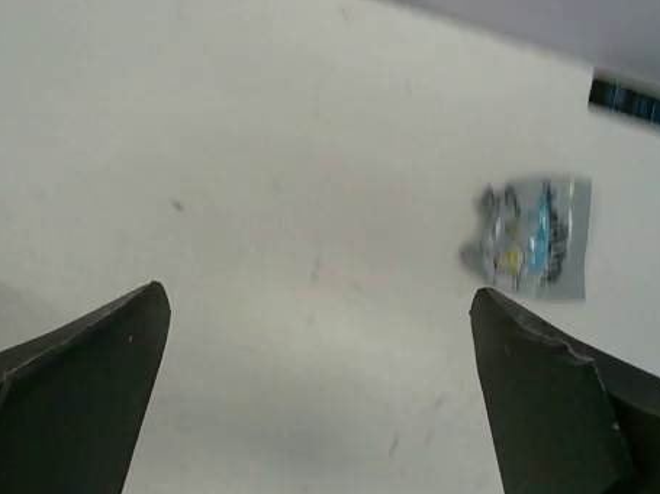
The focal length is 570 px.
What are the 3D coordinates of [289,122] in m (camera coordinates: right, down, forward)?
(-0.031, -0.097, 0.440)

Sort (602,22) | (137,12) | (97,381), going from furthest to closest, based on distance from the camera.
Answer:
(137,12), (602,22), (97,381)

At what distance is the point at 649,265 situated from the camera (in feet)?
1.379

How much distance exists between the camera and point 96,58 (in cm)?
44.9

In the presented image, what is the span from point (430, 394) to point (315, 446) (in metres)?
0.087

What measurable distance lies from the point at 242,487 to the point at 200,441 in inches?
1.64

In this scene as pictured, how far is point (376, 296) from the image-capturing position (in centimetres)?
41.2

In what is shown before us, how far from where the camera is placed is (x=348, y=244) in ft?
1.377

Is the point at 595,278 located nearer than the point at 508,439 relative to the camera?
No

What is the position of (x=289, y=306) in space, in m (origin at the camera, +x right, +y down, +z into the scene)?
(-0.029, 0.042, 0.409)

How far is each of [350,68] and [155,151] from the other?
0.542 feet

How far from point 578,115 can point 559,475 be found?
0.416 meters

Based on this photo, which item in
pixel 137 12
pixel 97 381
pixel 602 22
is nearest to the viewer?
pixel 97 381

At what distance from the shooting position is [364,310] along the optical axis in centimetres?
40.9

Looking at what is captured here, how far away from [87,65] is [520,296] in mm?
376

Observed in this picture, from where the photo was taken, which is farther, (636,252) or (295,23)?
(295,23)

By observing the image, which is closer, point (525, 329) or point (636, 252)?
point (525, 329)

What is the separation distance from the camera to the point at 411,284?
0.414 meters

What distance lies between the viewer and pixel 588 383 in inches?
3.30

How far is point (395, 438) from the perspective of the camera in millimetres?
390

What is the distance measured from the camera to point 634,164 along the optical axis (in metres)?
0.438

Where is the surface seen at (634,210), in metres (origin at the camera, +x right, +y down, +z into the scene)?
(0.235, -0.028, 0.430)

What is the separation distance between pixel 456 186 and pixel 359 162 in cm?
7.6
